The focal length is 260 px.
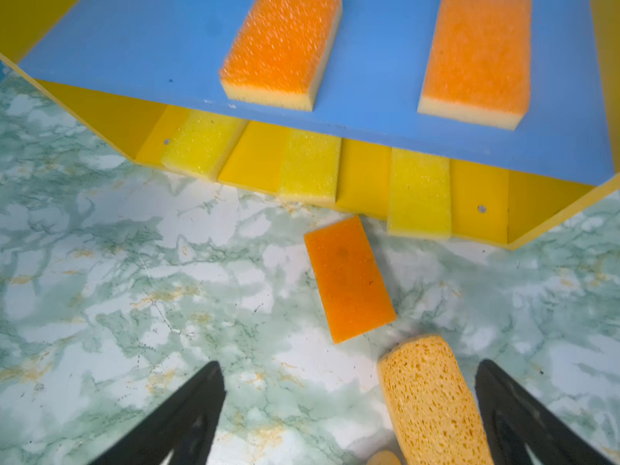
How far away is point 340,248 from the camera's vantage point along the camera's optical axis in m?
0.29

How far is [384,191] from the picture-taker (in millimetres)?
322

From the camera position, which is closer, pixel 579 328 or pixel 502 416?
pixel 502 416

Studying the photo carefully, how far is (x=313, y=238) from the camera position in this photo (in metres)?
0.30

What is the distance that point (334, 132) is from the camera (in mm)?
204

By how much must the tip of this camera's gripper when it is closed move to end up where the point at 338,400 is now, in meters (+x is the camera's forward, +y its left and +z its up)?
(0.166, -0.018, -0.107)

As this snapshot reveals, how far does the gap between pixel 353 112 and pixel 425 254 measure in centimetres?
18.2

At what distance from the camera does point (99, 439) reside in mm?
280

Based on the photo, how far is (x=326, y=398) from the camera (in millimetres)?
263

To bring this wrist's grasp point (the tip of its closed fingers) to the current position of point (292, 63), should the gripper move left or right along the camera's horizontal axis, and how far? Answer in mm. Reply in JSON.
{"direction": "left", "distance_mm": 25}

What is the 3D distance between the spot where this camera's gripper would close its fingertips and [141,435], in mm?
59

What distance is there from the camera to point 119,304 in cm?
32.7

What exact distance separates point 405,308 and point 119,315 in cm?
32.2

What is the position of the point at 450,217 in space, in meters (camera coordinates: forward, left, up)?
(0.278, -0.160, 0.016)

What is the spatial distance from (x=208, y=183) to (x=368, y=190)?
0.22m

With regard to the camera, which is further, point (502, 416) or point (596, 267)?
point (596, 267)

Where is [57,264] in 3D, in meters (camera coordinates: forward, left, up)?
(0.355, 0.301, -0.036)

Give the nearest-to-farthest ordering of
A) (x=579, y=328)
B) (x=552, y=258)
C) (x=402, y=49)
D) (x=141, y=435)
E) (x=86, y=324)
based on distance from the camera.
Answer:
(x=141, y=435) < (x=402, y=49) < (x=579, y=328) < (x=552, y=258) < (x=86, y=324)

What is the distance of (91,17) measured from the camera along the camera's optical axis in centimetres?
28.6

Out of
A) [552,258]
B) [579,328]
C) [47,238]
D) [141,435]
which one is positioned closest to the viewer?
[141,435]

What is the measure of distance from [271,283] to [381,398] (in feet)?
0.53

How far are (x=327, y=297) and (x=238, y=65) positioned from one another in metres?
0.21

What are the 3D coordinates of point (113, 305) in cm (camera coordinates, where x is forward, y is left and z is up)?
(32.7, 22.0, -7.7)

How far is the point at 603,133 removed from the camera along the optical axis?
16.7 centimetres

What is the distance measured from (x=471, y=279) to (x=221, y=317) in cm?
28.7

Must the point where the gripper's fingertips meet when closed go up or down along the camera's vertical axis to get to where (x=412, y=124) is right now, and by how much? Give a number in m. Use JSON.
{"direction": "up", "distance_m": 0.127}

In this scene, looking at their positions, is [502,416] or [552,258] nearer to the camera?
[502,416]
